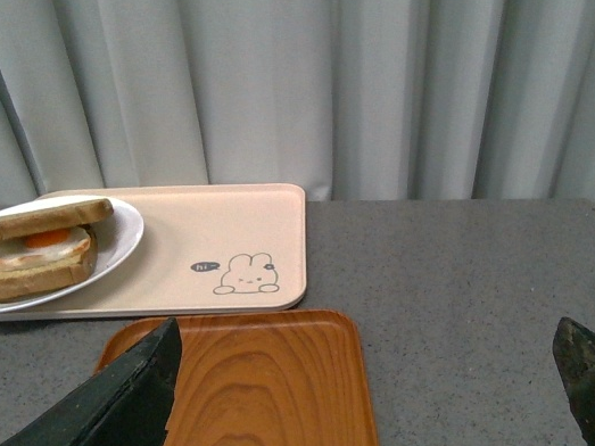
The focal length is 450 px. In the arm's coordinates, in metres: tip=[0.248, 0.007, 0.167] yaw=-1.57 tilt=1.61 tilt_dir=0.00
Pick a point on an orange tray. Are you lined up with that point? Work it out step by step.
Orange tray: at (271, 415)
Where the gripper would land if lowered vertically: below the image
Gap right in the image ≈ -0.053 m
Gap up in the image ≈ 0.159 m
Image right, in the arm's axes = (cos(yaw), sin(yaw)) = (cos(-1.57), sin(-1.57)) = (0.001, -1.000)
Image up, in the arm's axes = (-sin(yaw), cos(yaw)) = (1.000, 0.001)
Move = gap right * image right + gap up * image up = -0.053 * (0.001, -1.000) + 0.159 * (1.000, 0.001) = (0.159, 0.053) m
New position = tip + move = (0.248, 0.007) + (0.159, 0.053) = (0.407, 0.060) m
Distance to move = sqrt(0.159^2 + 0.053^2) = 0.168 m
Lined up (within 0.02 m)? 0.168 >= 0.02, so no
